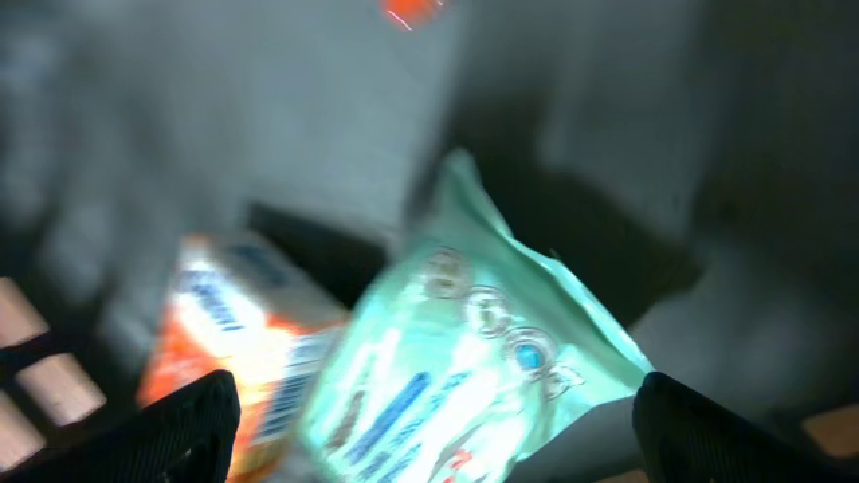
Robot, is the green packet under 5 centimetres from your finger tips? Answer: yes
